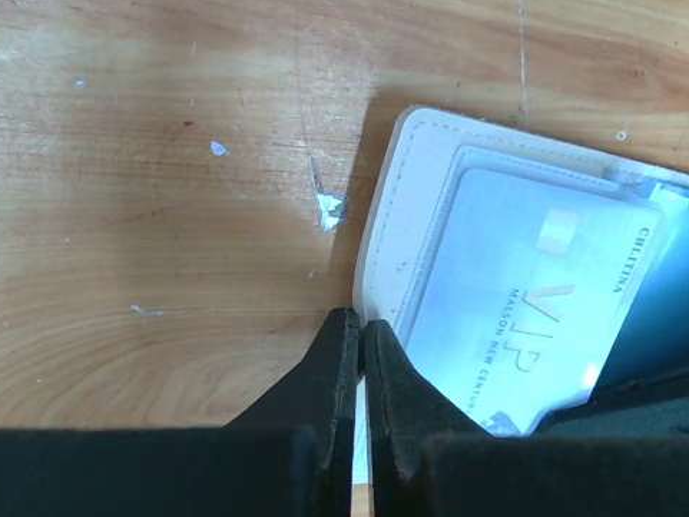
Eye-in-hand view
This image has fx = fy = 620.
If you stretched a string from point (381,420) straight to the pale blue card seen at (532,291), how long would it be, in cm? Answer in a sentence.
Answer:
The segment joining point (381,420) and the pale blue card seen at (532,291) has a length of 8.2 centimeters.
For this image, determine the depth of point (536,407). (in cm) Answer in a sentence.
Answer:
Measured from the camera, point (536,407) is 16.8 centimeters away.
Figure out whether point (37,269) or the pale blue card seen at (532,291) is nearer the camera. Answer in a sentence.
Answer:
In the comparison between the pale blue card seen at (532,291) and point (37,269), the closer to the camera is point (37,269).
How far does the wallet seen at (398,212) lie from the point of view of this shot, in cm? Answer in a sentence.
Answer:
The distance between the lens and the wallet seen at (398,212) is 14.0 centimeters.
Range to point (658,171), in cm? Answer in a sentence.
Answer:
The estimated depth of point (658,171) from the camera is 16.5 centimeters.
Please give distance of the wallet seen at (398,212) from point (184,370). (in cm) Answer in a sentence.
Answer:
A straight line from the wallet seen at (398,212) to point (184,370) would be 6.3 centimeters long.
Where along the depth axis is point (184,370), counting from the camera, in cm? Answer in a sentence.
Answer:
From where the picture was taken, point (184,370) is about 14.8 centimeters away.
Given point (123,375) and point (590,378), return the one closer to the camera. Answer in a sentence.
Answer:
Between point (123,375) and point (590,378), the one more in the foreground is point (123,375).
